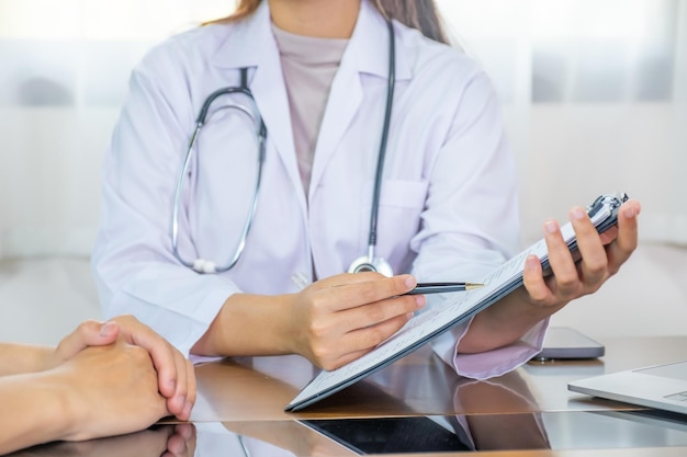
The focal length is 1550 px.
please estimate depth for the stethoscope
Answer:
From the viewpoint of this photo, the stethoscope is 167 cm away.
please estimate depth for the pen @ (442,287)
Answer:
From the viewpoint of this photo, the pen @ (442,287) is 124 cm away.
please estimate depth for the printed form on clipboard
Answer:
From the viewpoint of this photo, the printed form on clipboard is 125 cm away.
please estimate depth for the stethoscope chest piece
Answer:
From the viewpoint of this photo, the stethoscope chest piece is 158 cm away.
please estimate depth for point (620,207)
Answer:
From the viewpoint of this photo, point (620,207) is 124 cm away.
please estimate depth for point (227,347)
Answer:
From the viewpoint of this photo, point (227,347) is 146 cm away.
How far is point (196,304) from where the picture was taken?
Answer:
The depth at point (196,304) is 149 cm.
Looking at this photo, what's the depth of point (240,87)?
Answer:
In camera coordinates, point (240,87) has a depth of 170 cm.
